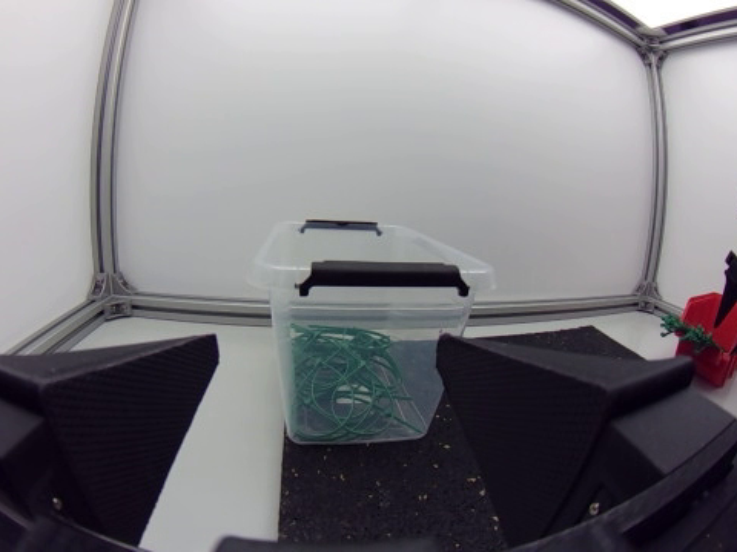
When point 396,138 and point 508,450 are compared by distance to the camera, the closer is point 508,450.
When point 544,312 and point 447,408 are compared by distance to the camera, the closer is point 447,408.
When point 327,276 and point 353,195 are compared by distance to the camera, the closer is point 327,276.
